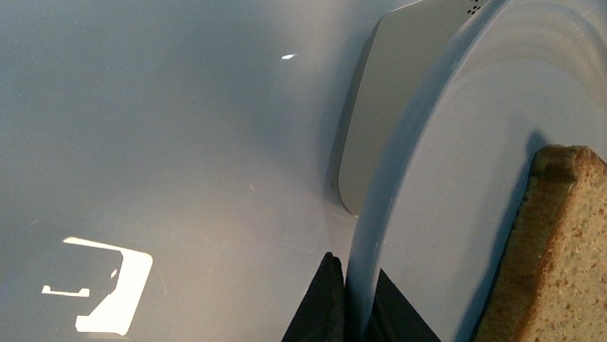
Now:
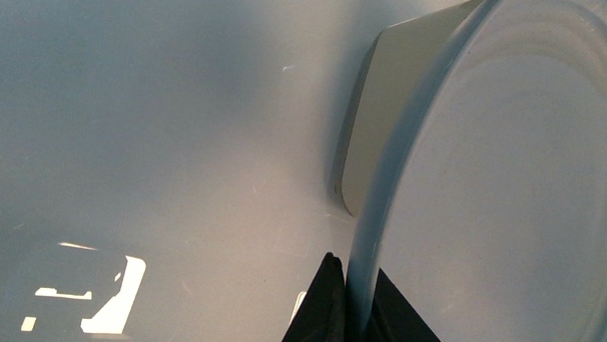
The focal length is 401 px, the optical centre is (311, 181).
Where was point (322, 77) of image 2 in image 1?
[320, 66]
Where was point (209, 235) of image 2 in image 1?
[205, 230]
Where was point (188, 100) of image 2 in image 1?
[180, 93]
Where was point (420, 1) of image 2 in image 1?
out of view
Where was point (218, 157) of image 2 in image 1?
[213, 151]
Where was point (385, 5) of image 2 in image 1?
out of view
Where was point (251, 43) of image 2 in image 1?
[246, 32]
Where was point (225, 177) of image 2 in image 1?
[221, 171]
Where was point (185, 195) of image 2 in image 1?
[179, 190]
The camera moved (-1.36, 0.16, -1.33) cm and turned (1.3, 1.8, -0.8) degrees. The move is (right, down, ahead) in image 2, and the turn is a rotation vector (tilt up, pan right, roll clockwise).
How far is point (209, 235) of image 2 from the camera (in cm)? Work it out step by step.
In image 1: (205, 230)
Lens distortion: small
Without the rotation = (205, 230) rotated by (-1.3, -1.8, 0.8) degrees = (190, 238)
Disparity in x = 190 - 209 = -19 px
Pixels from centre = 190 - 311 = -121 px
Depth = (focal length × move right - pixels from centre × move ahead) / disparity = (401 × (-1.36) - (-121) × (-1.33)) / (-19) = (-545.36 - 160.93) / (-19) = -706.29 / (-19) = 37.2 cm
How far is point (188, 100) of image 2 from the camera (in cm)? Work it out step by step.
In image 1: (180, 93)
Lens distortion: small
Without the rotation = (180, 93) rotated by (-1.3, -1.8, 0.8) degrees = (168, 100)
Disparity in x = 168 - 188 = -20 px
Pixels from centre = 168 - 311 = -143 px
Depth = (focal length × move right - pixels from centre × move ahead) / disparity = (401 × (-1.36) - (-143) × (-1.33)) / (-20) = (-545.36 - 190.19) / (-20) = -735.55 / (-20) = 36.8 cm
